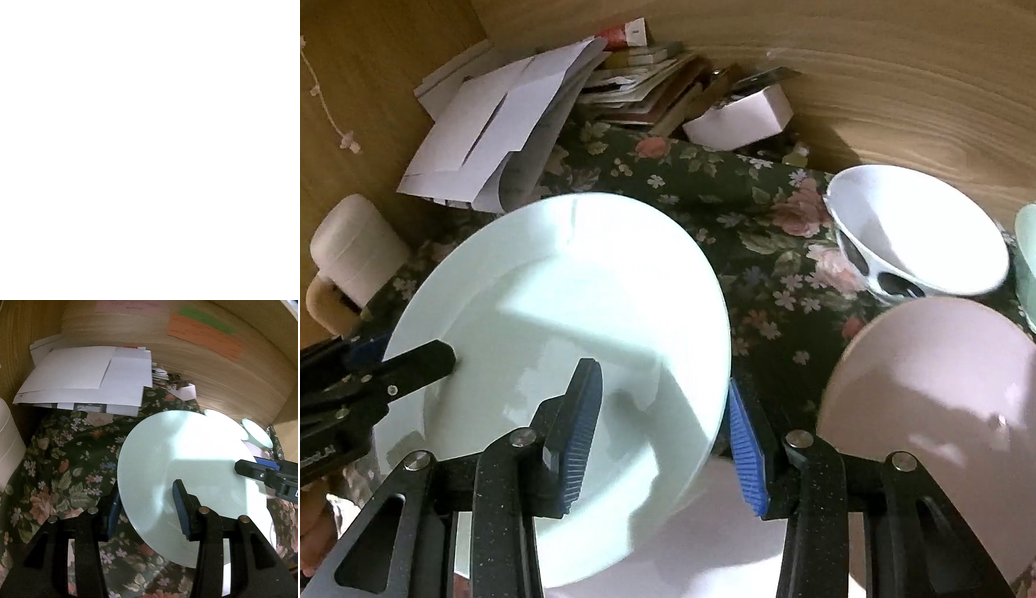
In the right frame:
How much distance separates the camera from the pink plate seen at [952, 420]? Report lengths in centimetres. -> Along the camera's viewing axis, the pink plate seen at [952, 420] is 15.3 cm out.
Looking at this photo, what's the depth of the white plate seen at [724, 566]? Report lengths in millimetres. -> The white plate seen at [724, 566] has a depth from the camera of 147 mm.
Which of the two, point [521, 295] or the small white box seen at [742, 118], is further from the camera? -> Out of point [521, 295] and the small white box seen at [742, 118], the one further from the camera is the small white box seen at [742, 118].
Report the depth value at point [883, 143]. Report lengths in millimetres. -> The distance between the lens and point [883, 143] is 248 mm.
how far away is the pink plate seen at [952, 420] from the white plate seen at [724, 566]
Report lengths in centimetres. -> As the crow flies, the white plate seen at [724, 566] to the pink plate seen at [952, 420] is 15.2 cm.
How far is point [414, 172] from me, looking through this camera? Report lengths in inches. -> The camera sees point [414, 172] at a depth of 10.4 in.
